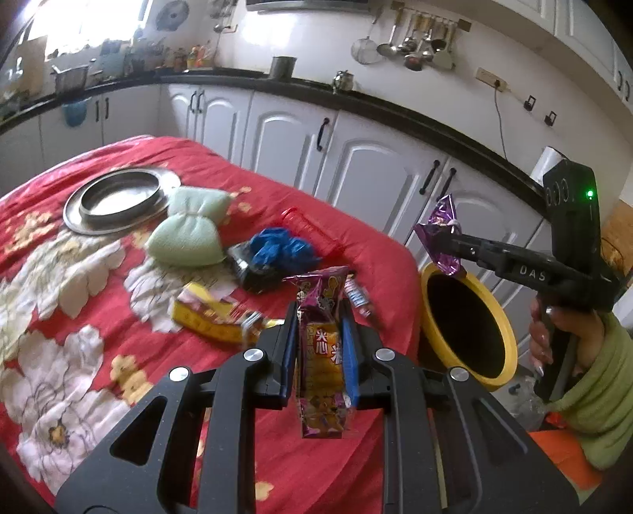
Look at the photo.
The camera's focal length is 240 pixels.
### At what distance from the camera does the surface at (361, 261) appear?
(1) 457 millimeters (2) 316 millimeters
2

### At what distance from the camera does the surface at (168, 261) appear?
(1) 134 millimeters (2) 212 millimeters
2

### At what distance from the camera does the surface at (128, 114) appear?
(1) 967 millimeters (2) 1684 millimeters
1

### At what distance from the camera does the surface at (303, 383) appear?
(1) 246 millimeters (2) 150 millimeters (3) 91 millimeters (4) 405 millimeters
3

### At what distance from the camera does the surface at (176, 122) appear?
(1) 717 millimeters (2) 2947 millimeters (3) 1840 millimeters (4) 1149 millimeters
4

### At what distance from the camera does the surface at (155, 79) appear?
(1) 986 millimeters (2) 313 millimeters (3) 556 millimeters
1

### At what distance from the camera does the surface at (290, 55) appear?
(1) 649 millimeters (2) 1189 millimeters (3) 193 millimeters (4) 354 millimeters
2

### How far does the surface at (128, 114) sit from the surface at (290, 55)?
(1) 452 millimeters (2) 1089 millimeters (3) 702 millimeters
2

